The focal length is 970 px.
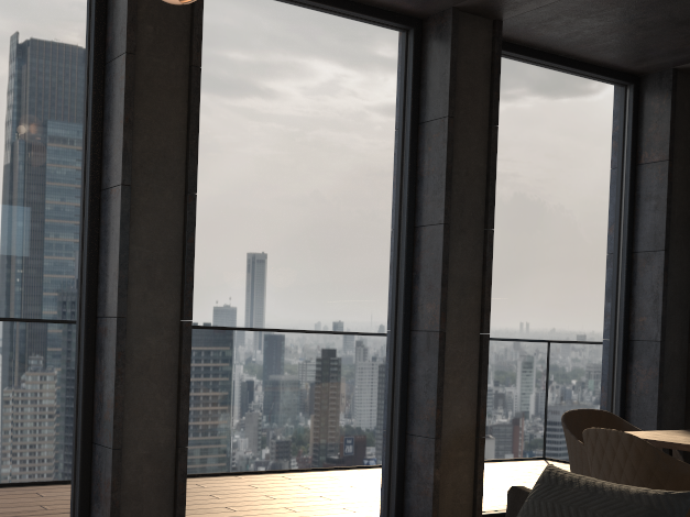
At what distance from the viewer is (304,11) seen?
538cm

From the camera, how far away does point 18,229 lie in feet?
14.5

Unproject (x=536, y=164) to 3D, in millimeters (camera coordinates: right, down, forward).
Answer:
(1214, -590, 6358)

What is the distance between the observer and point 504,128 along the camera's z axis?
6208mm

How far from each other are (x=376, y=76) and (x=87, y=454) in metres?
2.66

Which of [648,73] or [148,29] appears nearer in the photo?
[148,29]

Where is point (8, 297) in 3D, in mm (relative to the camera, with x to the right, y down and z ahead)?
(-1539, 176, 4371)

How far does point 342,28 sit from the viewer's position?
5525 millimetres

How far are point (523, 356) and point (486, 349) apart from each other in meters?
0.67

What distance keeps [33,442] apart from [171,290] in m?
0.96

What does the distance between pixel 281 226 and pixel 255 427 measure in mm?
1085

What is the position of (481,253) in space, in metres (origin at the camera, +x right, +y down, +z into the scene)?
(0.78, -0.02, 5.69)

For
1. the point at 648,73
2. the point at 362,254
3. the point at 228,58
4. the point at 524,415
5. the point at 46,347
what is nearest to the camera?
the point at 46,347

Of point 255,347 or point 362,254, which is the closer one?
point 255,347

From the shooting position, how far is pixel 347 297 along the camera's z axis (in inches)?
215

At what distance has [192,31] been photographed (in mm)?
4670

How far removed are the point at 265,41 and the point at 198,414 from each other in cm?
199

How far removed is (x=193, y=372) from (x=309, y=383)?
715 mm

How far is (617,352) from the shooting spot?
6.74 meters

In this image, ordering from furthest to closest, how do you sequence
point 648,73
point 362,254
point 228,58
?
point 648,73, point 362,254, point 228,58

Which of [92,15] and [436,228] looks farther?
[436,228]

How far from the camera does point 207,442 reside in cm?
491

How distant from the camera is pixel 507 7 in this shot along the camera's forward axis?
5592 millimetres
